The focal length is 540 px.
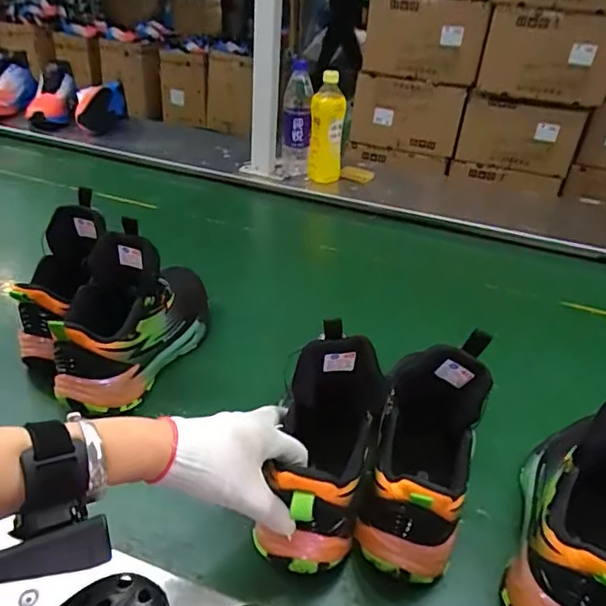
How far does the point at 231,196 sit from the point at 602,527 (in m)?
0.863

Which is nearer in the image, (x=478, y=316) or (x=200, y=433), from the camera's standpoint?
(x=200, y=433)

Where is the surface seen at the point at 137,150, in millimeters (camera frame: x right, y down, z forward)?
(-379, -350, 1232)

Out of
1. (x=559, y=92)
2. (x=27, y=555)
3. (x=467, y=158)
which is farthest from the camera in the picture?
(x=467, y=158)

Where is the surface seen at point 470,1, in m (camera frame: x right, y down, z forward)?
(0.640, -1.154, 2.051)

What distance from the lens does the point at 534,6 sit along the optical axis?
210.7cm

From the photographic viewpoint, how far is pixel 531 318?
865 millimetres

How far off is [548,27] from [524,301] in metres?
1.670

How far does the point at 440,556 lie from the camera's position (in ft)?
1.410

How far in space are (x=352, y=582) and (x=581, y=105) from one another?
7.522 feet

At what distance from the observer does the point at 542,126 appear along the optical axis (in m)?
2.271

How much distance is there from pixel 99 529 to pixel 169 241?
717 millimetres

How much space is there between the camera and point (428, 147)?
2.478 meters

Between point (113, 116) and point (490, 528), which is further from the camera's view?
point (113, 116)

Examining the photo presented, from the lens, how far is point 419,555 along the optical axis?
42.3 cm

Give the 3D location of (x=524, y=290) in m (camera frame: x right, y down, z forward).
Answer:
(0.356, -0.019, 0.862)

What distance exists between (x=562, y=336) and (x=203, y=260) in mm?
646

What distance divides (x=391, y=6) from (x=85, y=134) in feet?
4.640

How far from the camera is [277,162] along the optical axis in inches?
45.08

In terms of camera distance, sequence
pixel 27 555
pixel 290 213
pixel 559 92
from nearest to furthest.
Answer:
pixel 27 555 → pixel 290 213 → pixel 559 92

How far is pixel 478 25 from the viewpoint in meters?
2.091

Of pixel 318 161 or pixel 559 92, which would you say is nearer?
pixel 318 161

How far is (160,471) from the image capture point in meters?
0.359
